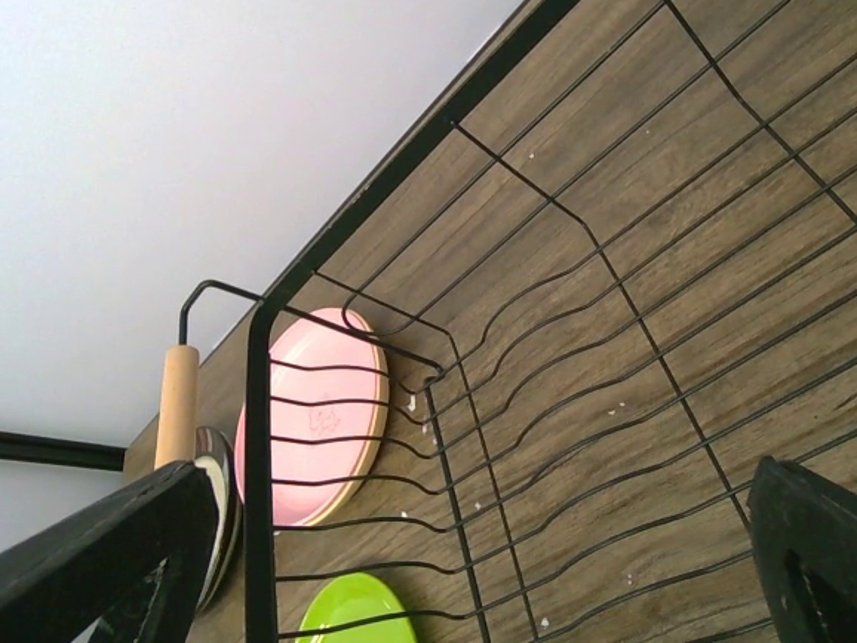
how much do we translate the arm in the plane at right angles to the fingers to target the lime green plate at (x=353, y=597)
Adjust 3.7 inches to the left and 12.8 inches down.
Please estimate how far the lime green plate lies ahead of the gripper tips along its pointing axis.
Estimated 8.7 inches.
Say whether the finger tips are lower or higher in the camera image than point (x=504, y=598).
In the camera image, the finger tips appear higher than point (x=504, y=598).
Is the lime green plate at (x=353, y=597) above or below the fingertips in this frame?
The lime green plate at (x=353, y=597) appears below the fingertips in the frame.
